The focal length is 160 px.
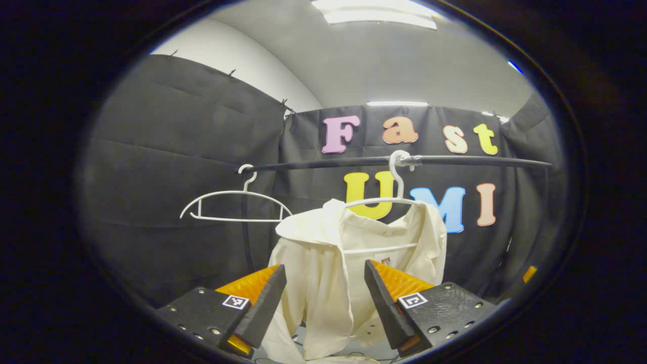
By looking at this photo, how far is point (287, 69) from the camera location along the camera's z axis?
180.0 centimetres

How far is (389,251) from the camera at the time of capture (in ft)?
0.891

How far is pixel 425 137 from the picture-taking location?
89.2 cm

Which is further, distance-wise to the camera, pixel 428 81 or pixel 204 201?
pixel 428 81

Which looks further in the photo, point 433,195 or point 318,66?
point 318,66

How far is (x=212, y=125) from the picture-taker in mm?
743

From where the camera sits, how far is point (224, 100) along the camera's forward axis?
2.629ft

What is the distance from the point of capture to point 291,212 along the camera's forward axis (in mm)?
1052

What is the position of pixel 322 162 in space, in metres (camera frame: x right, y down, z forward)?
(-0.001, -0.056, 0.354)

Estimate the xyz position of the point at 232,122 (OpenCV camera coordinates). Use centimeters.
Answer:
(-60.1, -47.0, 87.8)

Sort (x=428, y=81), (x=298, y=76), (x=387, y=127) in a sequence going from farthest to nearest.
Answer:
1. (x=298, y=76)
2. (x=428, y=81)
3. (x=387, y=127)

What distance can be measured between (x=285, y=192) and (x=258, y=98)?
36.11 inches

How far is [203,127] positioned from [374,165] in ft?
3.072

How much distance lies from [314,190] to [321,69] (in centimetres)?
217.6

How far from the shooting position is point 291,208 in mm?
1058

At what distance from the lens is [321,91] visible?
240.7cm

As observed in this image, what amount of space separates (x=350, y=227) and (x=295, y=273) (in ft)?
0.412

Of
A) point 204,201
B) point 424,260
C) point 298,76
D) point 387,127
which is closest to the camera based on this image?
point 424,260

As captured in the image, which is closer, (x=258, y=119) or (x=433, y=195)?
(x=433, y=195)

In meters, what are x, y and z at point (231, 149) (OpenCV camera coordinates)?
(-0.572, -0.253, 0.873)

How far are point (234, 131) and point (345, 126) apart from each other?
0.797m

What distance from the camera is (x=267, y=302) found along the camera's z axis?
7.7 cm

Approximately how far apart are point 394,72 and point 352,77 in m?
0.663
